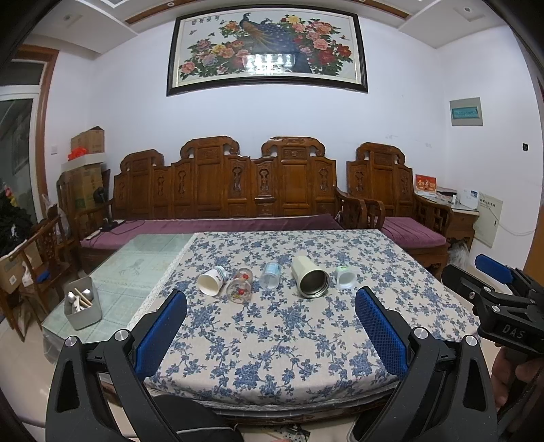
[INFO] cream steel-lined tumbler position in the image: 309,276
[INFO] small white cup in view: Yes.
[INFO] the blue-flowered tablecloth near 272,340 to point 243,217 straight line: 52.5 in.
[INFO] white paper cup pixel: 211,281
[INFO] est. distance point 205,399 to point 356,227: 45.3 in.
